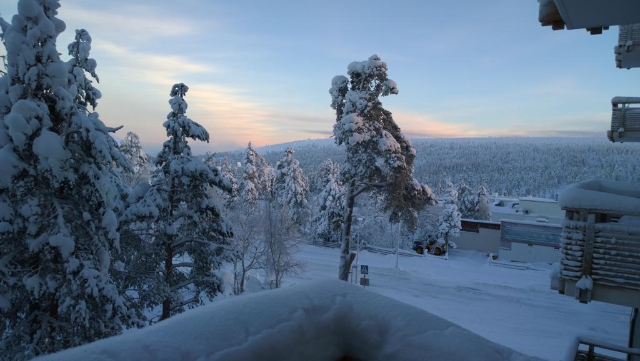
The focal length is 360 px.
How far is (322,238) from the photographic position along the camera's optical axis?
40.1m

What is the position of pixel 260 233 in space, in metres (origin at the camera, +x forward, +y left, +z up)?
(27.14, 4.44, -3.97)

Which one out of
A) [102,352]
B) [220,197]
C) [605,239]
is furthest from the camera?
[220,197]

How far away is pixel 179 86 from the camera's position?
35.9 ft

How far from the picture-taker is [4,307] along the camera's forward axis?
7145 mm

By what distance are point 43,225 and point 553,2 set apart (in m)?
9.60

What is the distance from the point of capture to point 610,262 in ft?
18.3

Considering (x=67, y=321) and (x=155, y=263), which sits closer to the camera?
(x=67, y=321)

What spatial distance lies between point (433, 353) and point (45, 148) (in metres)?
8.08

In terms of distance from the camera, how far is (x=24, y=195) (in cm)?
747

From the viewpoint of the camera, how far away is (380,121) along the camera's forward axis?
16.1 m

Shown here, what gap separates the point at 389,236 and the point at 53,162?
38.4 metres

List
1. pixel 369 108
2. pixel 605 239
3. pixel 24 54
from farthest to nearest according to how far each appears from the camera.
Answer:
pixel 369 108, pixel 24 54, pixel 605 239

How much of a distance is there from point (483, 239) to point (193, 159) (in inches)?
1418

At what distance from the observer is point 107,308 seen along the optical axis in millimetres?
8102

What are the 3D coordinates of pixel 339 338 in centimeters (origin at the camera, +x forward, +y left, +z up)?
(187, -10, -82)

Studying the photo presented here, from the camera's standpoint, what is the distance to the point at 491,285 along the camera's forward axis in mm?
26391

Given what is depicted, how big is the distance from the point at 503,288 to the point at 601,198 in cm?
2352

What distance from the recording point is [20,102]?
6.85m

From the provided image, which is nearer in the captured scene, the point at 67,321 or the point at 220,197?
the point at 67,321

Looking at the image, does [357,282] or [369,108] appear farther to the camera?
[357,282]

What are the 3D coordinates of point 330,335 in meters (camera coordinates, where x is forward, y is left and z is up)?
(1.85, -0.06, -0.80)

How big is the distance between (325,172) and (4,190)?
41222 millimetres
